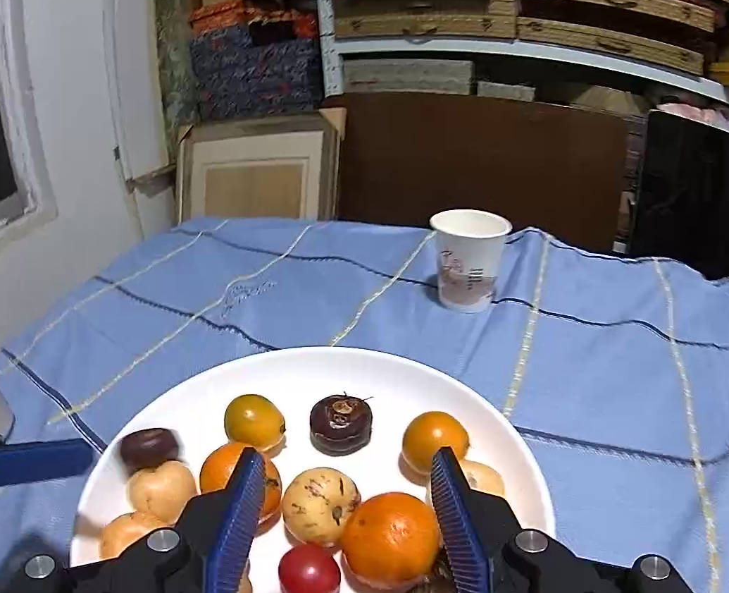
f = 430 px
The point at (x=132, y=204) — depth?
1. 224.4 centimeters
2. 359.6 centimeters
3. 140.1 centimeters
4. 576.1 centimeters
3.
Less than 200 centimeters between the lens and the point at (x=514, y=187)?
1. No
2. Yes
2.
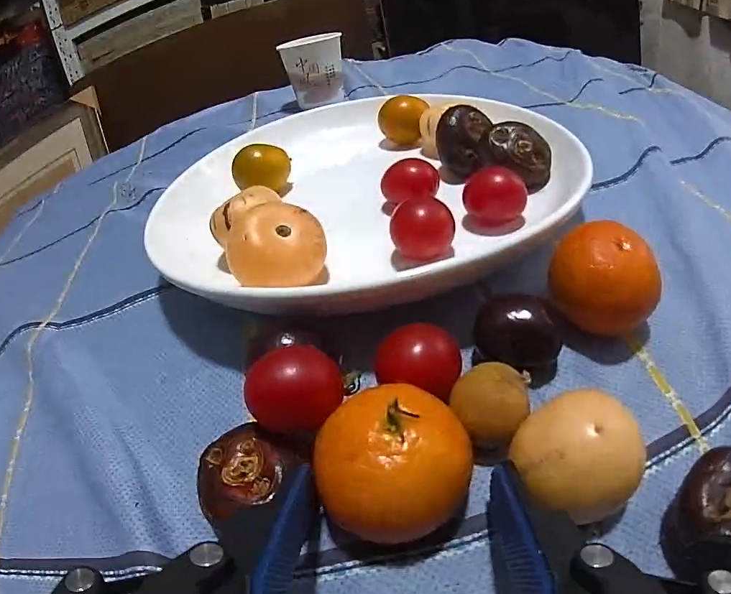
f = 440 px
The point at (x=439, y=319) — depth?
1. 9.0 centimeters
2. 18.6 centimeters
3. 4.3 centimeters
4. 2.1 centimeters
2.
Less than 40 centimeters between the lens and the point at (x=658, y=335)?
1. No
2. Yes
2.
